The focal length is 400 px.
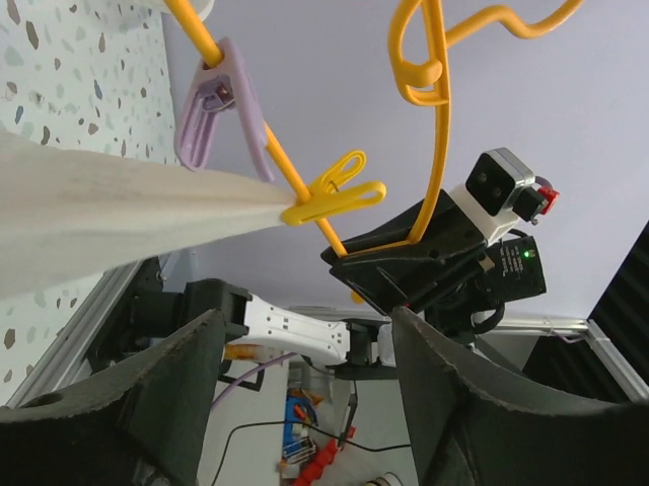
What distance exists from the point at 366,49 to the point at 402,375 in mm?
624

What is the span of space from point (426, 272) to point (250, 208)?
157 mm

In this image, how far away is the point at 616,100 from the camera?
26.14 inches

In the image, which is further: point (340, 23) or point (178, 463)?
point (340, 23)

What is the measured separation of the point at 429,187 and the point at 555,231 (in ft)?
2.242

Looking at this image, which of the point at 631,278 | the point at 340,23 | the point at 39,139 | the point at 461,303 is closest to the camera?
the point at 39,139

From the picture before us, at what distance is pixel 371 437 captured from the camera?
9.032ft

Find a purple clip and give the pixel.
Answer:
(215, 113)

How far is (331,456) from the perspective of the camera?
8.668 feet

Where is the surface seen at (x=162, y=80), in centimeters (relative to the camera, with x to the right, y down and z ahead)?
(-26.5, -26.2, 61.8)

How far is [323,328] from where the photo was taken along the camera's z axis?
0.618 m

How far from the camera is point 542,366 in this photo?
9.980 ft

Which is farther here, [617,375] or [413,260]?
[617,375]

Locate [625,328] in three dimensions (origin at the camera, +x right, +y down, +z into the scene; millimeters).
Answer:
(1843, 517, 2448)

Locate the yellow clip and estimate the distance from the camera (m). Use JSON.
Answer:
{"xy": [336, 194], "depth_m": 0.204}

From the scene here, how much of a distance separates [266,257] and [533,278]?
58.6 centimetres

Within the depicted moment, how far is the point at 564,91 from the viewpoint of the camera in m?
0.658

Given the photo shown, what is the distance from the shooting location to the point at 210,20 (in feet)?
1.996

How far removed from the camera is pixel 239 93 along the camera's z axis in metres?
0.133
